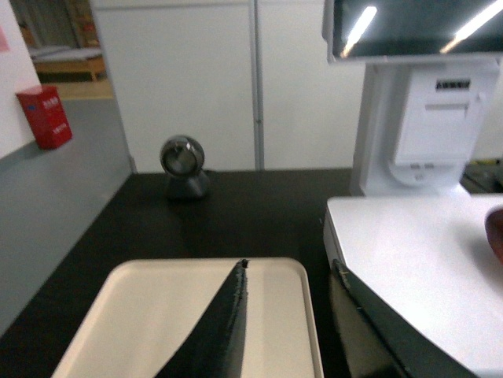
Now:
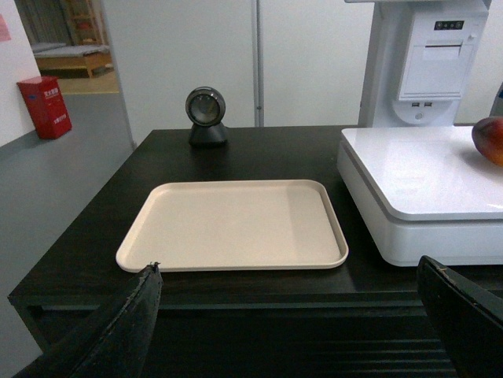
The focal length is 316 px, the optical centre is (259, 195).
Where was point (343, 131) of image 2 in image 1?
[330, 203]
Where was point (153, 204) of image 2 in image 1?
[110, 292]
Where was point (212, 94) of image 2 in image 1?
[188, 146]
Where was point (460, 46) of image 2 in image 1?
[466, 108]
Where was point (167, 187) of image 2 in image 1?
[128, 266]
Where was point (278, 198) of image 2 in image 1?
[253, 284]
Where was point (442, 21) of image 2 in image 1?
[445, 79]
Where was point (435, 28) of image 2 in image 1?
[437, 88]
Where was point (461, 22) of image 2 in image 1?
[467, 81]
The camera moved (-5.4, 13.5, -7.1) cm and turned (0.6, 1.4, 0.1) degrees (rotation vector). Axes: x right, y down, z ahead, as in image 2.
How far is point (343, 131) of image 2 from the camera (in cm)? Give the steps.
Same point in image 1: (330, 203)
Lens distortion: small
With the camera's turn undone = (330, 203) rotated by (-0.6, -1.4, -0.1) degrees = (322, 206)
Shift in y = 206 - 131 = 75 px
Pixels from centre = 206 - 195 = 11 px
Depth = (focal length · move down - pixels from centre · move ahead) / shift = (316 · 13.5 - 11 · (-7.1)) / 75 = (4266 - (-78.1)) / 75 = 4344.1 / 75 = 57.9 cm
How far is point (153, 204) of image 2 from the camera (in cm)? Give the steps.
Same point in image 1: (110, 292)
Lens distortion: small
With the camera's turn undone = (110, 292) rotated by (-0.6, -1.4, -0.1) degrees = (100, 297)
Shift in y = 297 - 204 = 93 px
Pixels from centre = 297 - 195 = 102 px
Depth = (focal length · move down - pixels from centre · move ahead) / shift = (316 · 13.5 - 102 · (-7.1)) / 93 = (4266 - (-724.2)) / 93 = 4990.2 / 93 = 53.7 cm
